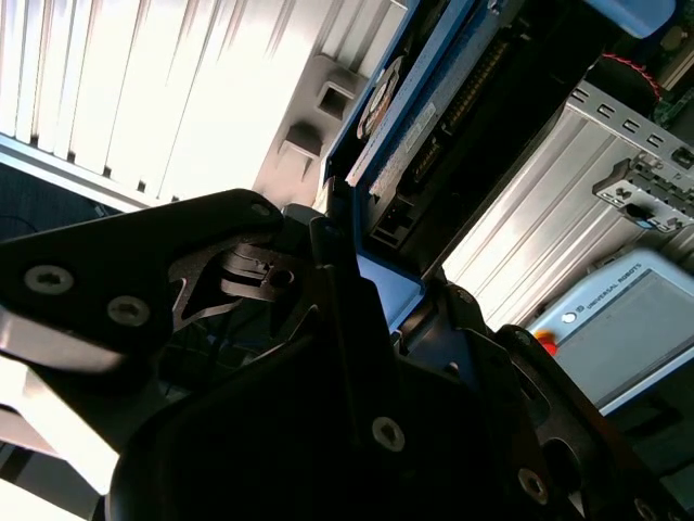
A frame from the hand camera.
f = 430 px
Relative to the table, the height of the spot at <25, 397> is 41.1 cm.
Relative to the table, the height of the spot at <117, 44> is 0.0 cm.
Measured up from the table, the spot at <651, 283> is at 3.5 cm.
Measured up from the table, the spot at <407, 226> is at 34.3 cm.
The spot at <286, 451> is 41.7 cm above the table.
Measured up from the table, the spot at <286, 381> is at 40.4 cm.
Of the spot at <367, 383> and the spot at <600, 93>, the spot at <600, 93> is lower.
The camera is 45.4 cm above the table.
